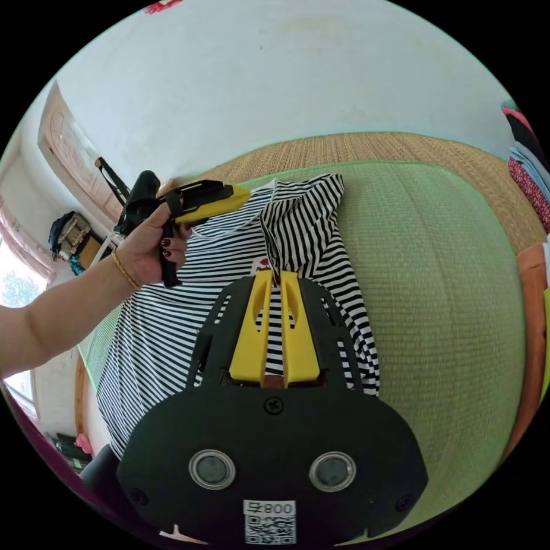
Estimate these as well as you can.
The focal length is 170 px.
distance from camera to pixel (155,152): 26.3 inches
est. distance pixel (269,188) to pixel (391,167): 12.6 inches
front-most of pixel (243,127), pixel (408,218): pixel (408,218)
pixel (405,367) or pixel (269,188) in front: pixel (405,367)
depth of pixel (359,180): 12.1 inches
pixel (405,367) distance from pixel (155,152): 50.9 inches
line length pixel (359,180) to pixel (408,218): 5.8 inches
